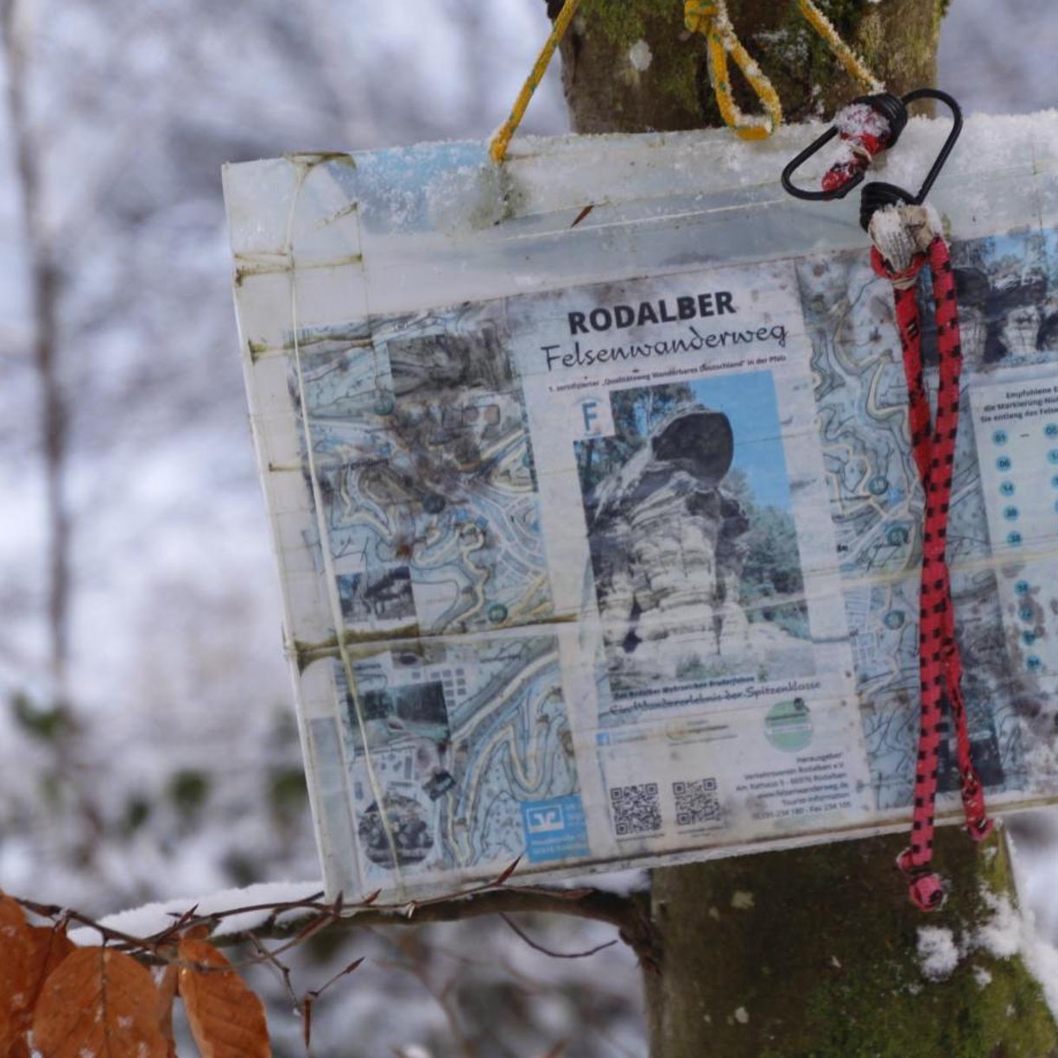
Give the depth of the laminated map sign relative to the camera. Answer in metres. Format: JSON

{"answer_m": 0.518}

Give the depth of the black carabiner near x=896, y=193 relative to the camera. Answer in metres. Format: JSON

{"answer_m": 0.497}

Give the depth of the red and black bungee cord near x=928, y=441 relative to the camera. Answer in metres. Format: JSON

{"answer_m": 0.507}

